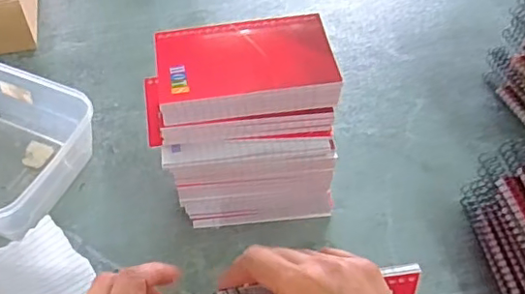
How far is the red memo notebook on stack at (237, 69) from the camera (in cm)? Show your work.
Edge pixels: (156, 82), (336, 62)
Real span ≈ 13.7 cm
Apparent span = √((336 - 156)² + (82 - 62)²) = 181 px
Focal length ≈ 560 px
Distance from the camera = focal length × real span / apparent span = 560 × 13.7 / 181 = 42.4 cm
